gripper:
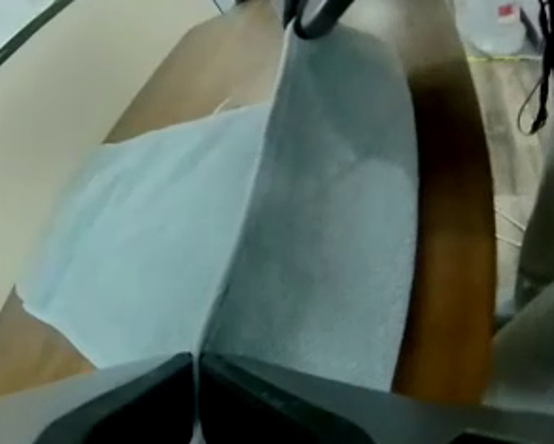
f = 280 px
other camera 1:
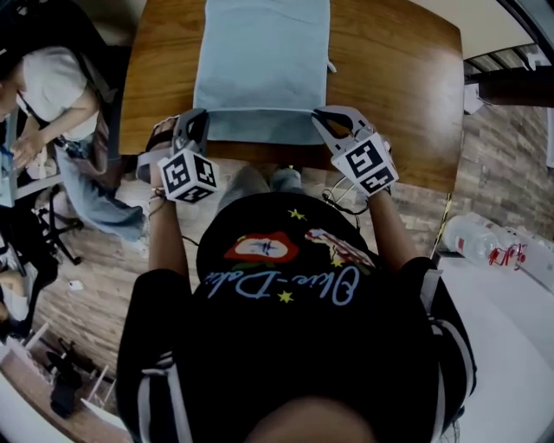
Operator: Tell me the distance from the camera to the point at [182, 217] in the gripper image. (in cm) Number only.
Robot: 26.1
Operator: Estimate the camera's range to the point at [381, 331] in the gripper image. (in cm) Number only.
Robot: 15.8
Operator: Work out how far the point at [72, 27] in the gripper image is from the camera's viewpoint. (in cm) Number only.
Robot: 40.2
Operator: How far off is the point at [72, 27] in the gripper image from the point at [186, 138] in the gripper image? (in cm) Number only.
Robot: 40.9
